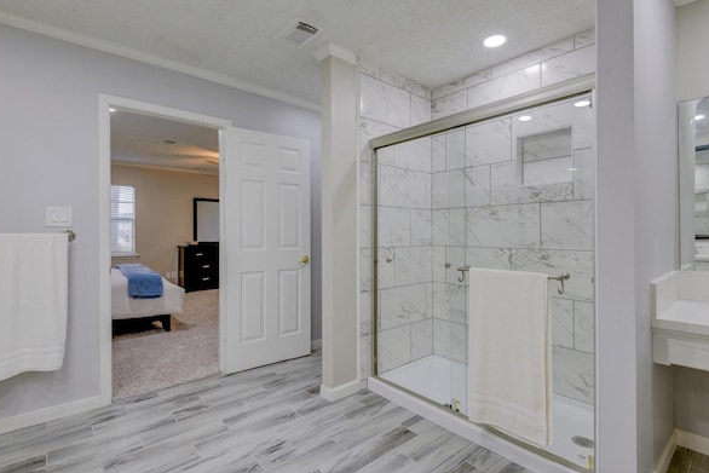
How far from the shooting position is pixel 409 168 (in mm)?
2802

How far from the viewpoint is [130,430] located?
2.21m

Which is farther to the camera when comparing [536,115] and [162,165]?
[162,165]

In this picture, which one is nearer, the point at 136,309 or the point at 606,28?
the point at 606,28

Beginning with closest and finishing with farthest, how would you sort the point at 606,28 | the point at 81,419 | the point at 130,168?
the point at 606,28, the point at 81,419, the point at 130,168

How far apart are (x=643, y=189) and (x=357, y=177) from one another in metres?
1.75

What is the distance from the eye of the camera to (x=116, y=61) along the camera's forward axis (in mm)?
2530

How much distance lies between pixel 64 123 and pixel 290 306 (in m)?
2.20

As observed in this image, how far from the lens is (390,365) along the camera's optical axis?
2818 millimetres

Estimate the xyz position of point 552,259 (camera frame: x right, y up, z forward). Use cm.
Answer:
(117, -13, 212)

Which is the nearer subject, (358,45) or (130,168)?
(358,45)

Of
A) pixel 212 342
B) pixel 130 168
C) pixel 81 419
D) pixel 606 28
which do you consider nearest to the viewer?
pixel 606 28

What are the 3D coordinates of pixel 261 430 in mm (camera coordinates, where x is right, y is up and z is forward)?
(-570, -1189, 2211)

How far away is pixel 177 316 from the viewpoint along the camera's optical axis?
17.0 ft

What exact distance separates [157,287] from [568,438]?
4.22 meters

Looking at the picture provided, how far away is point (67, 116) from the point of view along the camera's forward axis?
2.34 m

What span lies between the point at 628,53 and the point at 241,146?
2686 millimetres

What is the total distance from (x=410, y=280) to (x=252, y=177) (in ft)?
5.43

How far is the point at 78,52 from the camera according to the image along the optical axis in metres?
2.38

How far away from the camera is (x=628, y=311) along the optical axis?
136 cm

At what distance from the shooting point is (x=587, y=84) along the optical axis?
5.15 ft

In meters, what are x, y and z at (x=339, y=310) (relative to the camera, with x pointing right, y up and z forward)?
(-0.11, -0.54, 2.64)

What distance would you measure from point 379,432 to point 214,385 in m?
1.43
